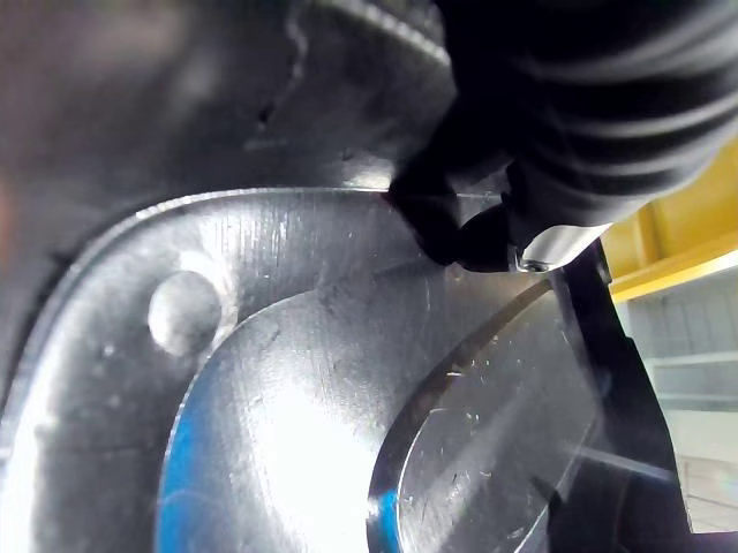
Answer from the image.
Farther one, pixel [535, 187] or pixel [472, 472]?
It would be pixel [472, 472].
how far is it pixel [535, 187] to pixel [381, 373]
Around 5.7 cm.
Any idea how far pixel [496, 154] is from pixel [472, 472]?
About 9.3 cm.
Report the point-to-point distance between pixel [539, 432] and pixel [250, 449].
I get 10.9 cm.
